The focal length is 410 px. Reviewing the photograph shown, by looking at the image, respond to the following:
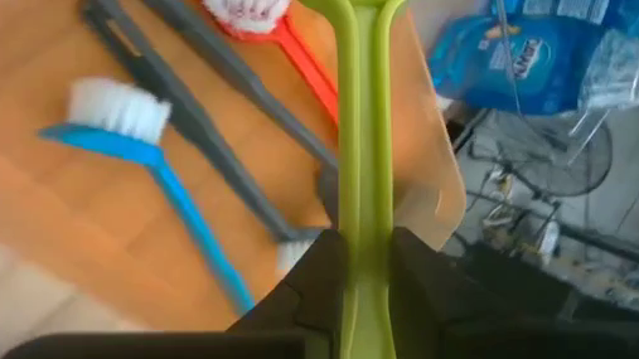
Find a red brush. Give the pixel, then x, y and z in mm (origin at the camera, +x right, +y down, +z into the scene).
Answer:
(287, 37), at (-17, -76, 219)

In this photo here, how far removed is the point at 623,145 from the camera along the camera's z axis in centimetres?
357.1

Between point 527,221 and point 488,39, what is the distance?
8.643ft

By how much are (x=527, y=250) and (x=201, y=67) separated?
274.3 cm

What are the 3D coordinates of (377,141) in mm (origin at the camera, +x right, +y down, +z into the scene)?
(14, -9, 99)

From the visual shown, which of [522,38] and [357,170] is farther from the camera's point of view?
[522,38]

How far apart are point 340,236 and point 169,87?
127mm

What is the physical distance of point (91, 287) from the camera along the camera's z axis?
0.207m

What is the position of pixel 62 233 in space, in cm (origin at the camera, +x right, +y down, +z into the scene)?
(-12.0, 2.5, 19.1)

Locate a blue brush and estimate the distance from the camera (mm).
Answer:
[189,212], 209 mm

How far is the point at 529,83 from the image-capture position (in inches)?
10.39

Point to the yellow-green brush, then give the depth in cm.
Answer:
(366, 174), 9.9 cm

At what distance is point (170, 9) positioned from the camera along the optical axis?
0.180m

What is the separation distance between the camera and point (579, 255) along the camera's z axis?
2.934 meters

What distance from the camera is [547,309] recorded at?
6.293ft

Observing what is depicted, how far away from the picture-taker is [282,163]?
10.26 inches

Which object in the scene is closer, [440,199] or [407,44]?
[407,44]

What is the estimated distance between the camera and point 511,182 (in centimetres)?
237.3

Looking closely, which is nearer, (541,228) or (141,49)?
(141,49)

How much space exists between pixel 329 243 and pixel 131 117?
111 millimetres
